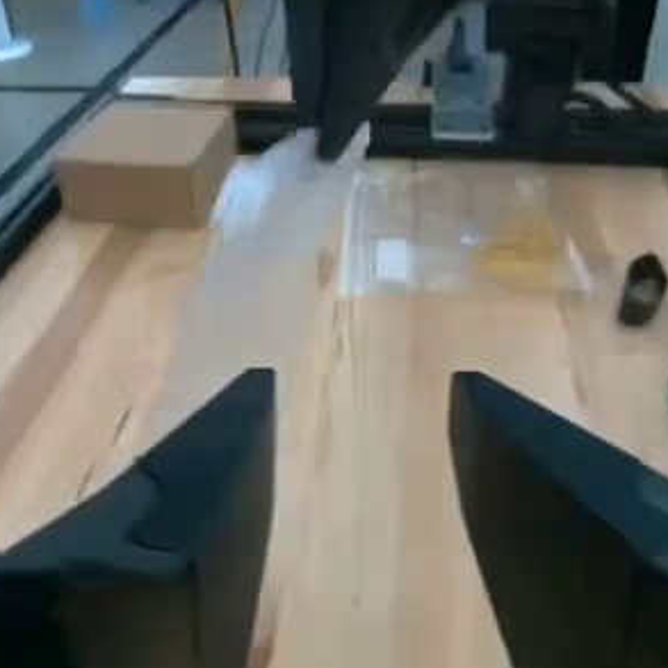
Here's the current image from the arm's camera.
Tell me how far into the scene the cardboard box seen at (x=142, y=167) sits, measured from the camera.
51 cm

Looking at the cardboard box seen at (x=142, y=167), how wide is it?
13 cm

